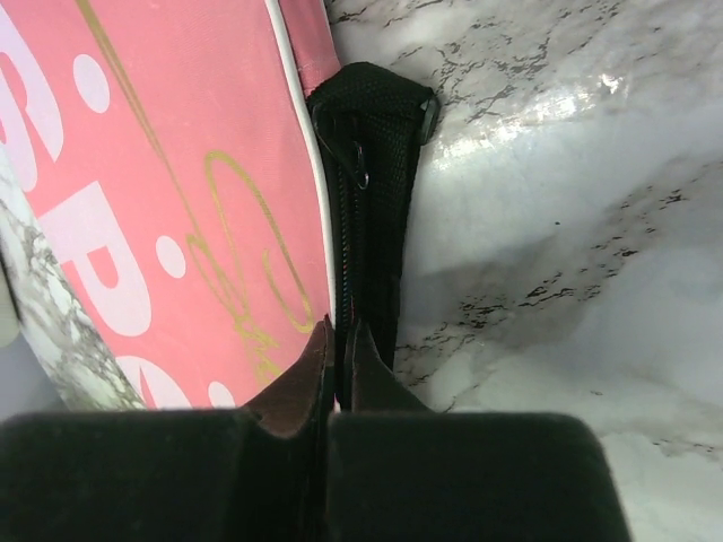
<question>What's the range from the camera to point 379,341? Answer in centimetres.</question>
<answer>approximately 15.0 centimetres</answer>
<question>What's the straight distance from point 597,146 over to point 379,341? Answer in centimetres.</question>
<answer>approximately 8.7 centimetres</answer>
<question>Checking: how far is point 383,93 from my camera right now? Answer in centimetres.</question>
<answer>approximately 11.4 centimetres</answer>
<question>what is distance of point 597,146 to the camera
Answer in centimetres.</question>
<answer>approximately 9.7 centimetres</answer>
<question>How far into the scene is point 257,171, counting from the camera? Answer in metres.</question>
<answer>approximately 0.150 metres</answer>
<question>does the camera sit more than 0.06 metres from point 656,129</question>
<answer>yes</answer>
